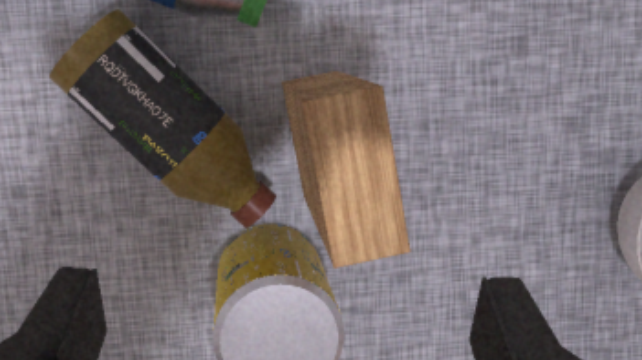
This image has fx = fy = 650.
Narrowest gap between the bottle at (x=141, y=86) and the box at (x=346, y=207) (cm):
2
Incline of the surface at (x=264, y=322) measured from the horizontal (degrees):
0
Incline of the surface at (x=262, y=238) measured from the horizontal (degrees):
90
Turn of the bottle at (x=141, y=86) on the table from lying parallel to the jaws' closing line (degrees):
44
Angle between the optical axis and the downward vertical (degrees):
14
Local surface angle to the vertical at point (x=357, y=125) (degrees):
90
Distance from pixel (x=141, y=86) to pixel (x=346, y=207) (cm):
15
